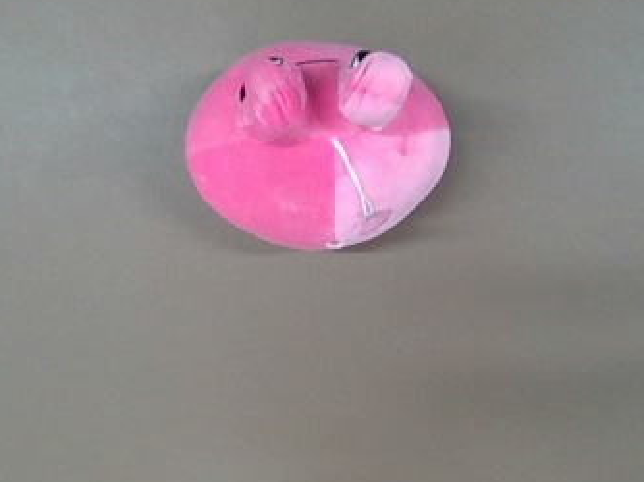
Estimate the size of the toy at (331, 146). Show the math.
Physical size ≈ 18.5 cm
Edge pixels: (186, 146), (448, 146)
Size in pixels = 448 - 186 = 262 px
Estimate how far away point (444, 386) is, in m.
0.650
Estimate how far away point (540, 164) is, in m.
0.621
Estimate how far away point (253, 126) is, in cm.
45.0
